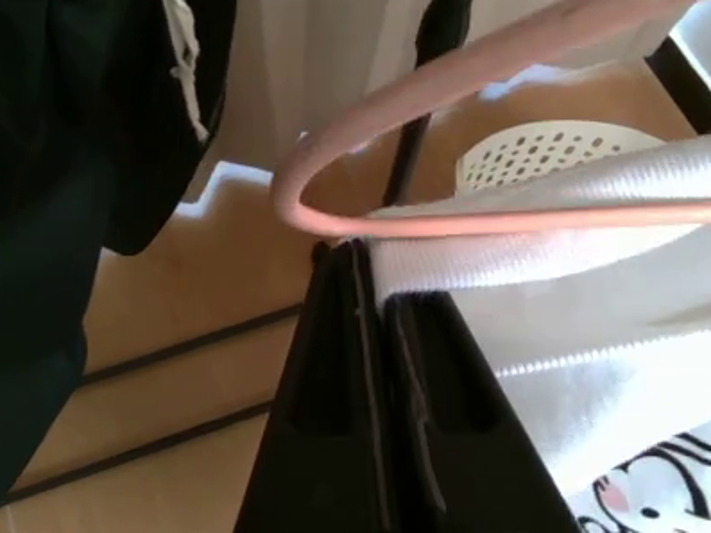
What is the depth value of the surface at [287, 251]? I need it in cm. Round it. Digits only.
120
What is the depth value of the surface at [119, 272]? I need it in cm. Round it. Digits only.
116
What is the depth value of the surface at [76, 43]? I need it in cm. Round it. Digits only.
24
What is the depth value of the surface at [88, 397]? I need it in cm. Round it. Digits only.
105
